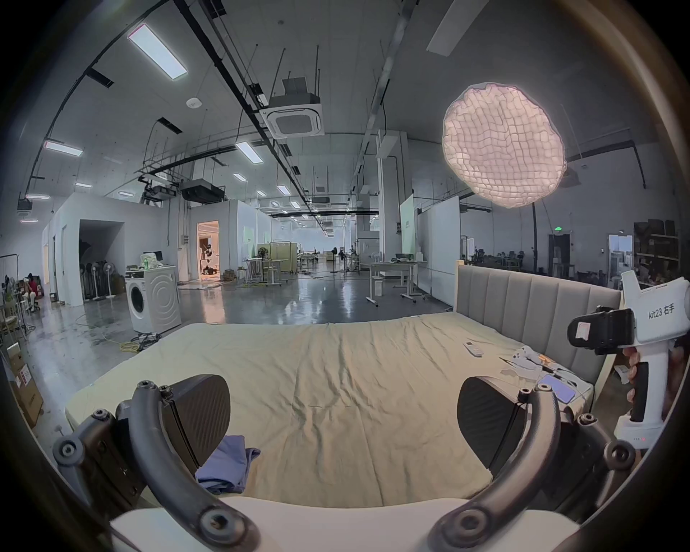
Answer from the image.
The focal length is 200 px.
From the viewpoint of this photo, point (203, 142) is 4.53m away.
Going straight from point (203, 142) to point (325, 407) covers 7.57m.
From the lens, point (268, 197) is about 7.26m away.
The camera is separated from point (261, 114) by 2.45m.
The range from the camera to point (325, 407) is 0.54m.
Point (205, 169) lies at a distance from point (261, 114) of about 4.85m.
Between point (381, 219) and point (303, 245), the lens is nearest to point (381, 219).
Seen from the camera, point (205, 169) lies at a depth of 5.48m.
